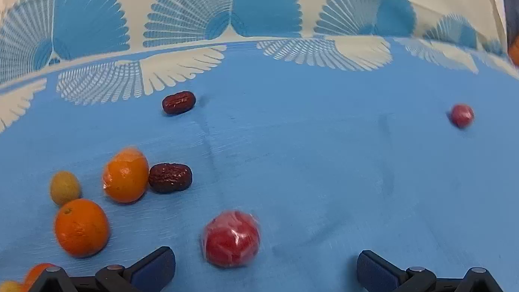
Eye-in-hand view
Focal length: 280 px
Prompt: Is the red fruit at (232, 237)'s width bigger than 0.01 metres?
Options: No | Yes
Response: Yes

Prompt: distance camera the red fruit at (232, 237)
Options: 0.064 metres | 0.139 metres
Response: 0.139 metres

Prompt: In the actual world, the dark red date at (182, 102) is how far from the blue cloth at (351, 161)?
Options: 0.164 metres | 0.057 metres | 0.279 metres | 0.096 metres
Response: 0.164 metres

